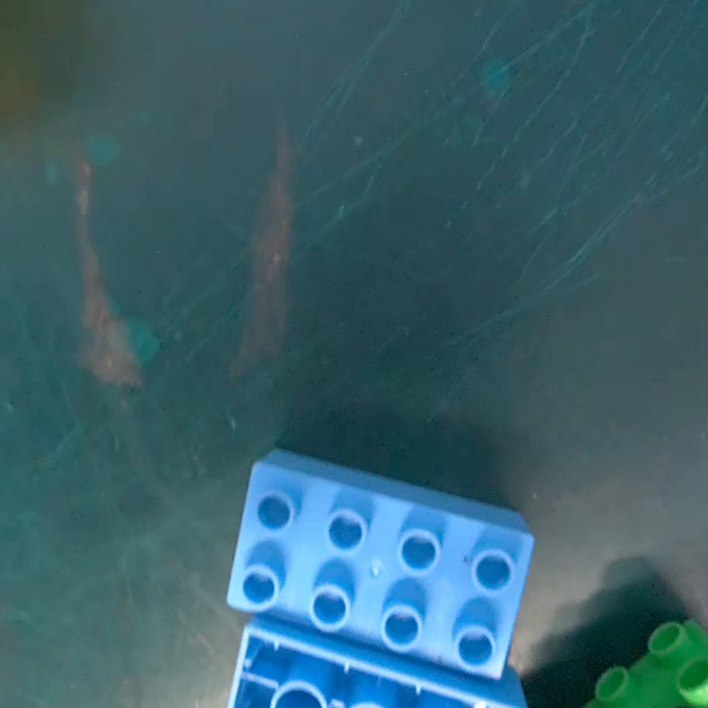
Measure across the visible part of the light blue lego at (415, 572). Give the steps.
True span ~ 6.3 cm
Edge pixels: (241, 527), (520, 600)
Span in pixels = sqrt((520 - 241)**2 + (600 - 527)**2) = 288 px
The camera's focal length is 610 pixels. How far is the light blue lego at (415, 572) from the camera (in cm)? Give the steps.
Distance = focal length * true span / span in pixels = 610 * 6.3 / 288 = 13.3 cm
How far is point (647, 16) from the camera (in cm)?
13.9
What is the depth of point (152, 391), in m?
0.156
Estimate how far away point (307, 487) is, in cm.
13.5
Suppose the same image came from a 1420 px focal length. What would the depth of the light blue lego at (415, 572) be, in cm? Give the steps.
Distance = focal length * true span / span in pixels = 1420 * 6.3 / 288 = 31.1 cm
